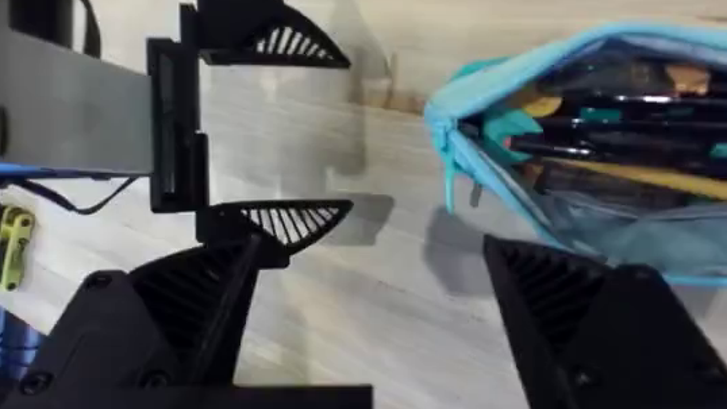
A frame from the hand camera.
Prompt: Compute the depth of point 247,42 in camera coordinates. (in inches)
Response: 12.1 in

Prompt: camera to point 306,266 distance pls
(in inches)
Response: 17.4 in

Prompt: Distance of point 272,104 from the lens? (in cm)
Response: 45.4 cm

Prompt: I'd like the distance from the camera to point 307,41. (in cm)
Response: 33.6 cm

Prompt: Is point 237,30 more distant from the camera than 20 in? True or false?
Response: false

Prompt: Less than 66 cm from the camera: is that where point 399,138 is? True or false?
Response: true

